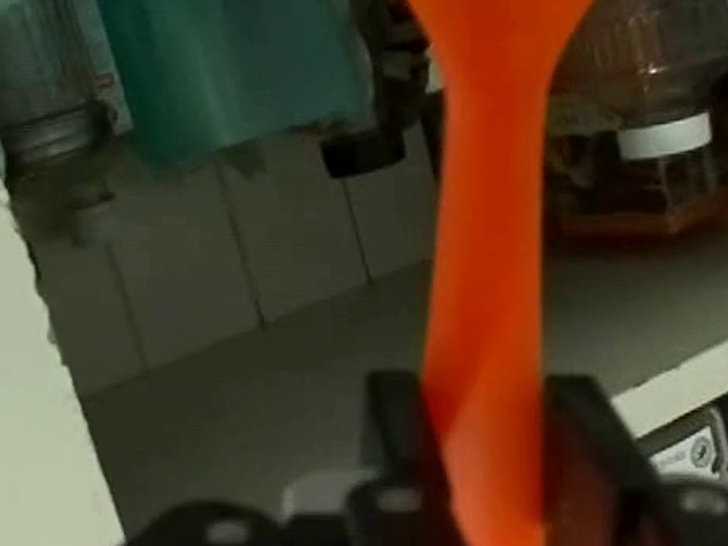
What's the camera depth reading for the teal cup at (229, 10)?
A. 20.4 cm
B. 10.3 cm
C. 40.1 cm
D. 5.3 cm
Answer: C. 40.1 cm
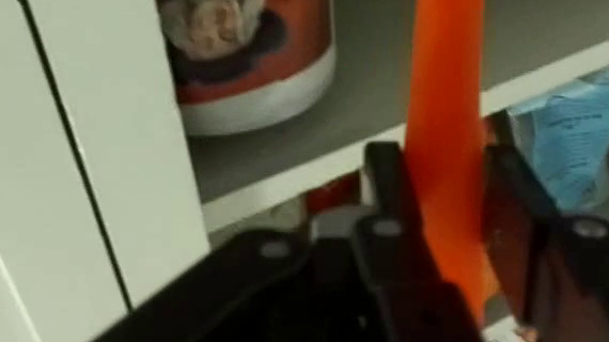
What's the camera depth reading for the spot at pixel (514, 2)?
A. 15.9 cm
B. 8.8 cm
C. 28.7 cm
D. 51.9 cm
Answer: D. 51.9 cm
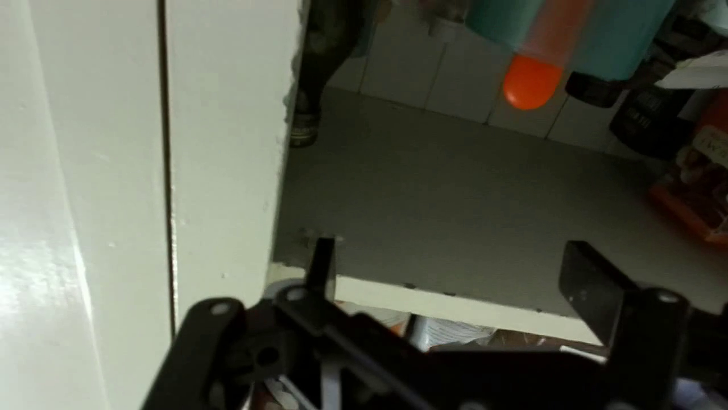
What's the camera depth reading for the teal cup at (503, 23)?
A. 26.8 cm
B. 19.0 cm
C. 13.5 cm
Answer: B. 19.0 cm
